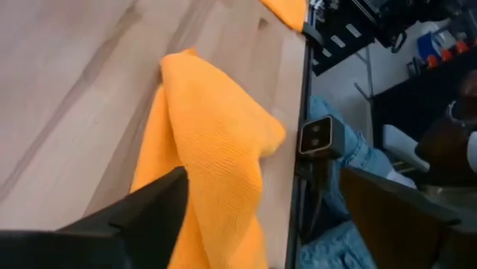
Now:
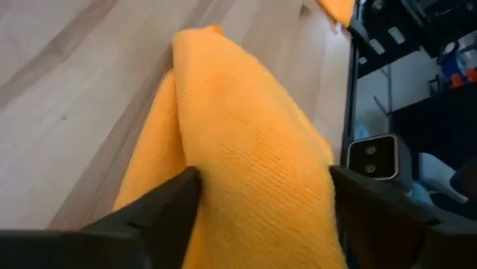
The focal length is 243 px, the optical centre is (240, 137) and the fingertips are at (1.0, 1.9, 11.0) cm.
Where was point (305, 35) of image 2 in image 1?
[265, 43]
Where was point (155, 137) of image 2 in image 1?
[155, 131]
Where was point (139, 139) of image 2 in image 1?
[144, 134]
